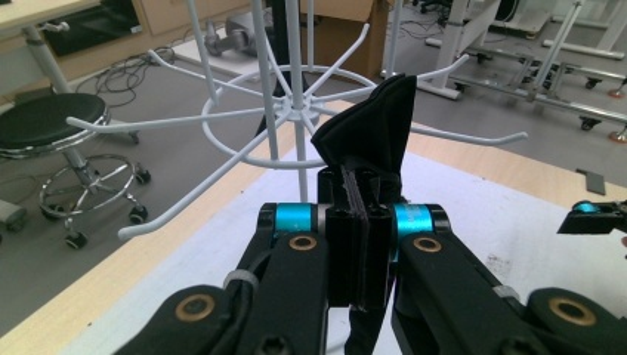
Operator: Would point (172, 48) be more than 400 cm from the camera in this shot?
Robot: no
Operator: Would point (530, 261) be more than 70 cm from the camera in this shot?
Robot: no
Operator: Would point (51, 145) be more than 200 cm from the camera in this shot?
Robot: no
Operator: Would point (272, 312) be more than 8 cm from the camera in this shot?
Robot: no
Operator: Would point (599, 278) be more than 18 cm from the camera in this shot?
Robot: yes
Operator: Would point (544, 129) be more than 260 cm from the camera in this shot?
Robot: no
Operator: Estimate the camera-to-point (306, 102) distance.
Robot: 17.2 cm
